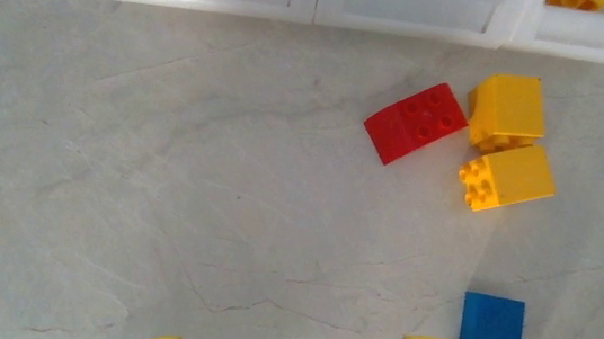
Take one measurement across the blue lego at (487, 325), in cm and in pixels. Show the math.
Physical size ≈ 3.5 cm
Opposite edges: (462, 320), (522, 332)
Size in pixels = √((522 - 462)² + (332 - 320)²) = 61 px
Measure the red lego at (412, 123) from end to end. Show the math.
Physical size ≈ 5.8 cm
Opposite edges: (373, 141), (457, 103)
Size in pixels = √((457 - 373)² + (141 - 103)²) = 92 px
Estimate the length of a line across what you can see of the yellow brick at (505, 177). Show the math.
Physical size ≈ 3.1 cm
Opposite edges: (501, 152), (511, 203)
Size in pixels = √((511 - 501)² + (203 - 152)²) = 52 px
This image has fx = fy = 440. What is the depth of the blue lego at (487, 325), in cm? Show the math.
Depth = focal length × physical size / size in pixels = 440 × 3.5 / 61 = 25.2 cm
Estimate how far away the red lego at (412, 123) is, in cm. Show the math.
Depth = focal length × physical size / size in pixels = 440 × 5.8 / 92 = 27.7 cm
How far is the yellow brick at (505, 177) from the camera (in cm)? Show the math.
Depth = focal length × physical size / size in pixels = 440 × 3.1 / 52 = 26.2 cm
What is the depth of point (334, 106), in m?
0.290
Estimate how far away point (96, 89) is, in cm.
27.6
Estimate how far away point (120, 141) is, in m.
0.273
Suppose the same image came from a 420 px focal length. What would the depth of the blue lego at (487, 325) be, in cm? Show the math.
Depth = focal length × physical size / size in pixels = 420 × 3.5 / 61 = 24.1 cm
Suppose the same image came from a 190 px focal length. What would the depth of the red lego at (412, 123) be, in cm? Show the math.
Depth = focal length × physical size / size in pixels = 190 × 5.8 / 92 = 12.0 cm
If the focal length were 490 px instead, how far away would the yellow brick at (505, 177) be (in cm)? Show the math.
Depth = focal length × physical size / size in pixels = 490 × 3.1 / 52 = 29.2 cm
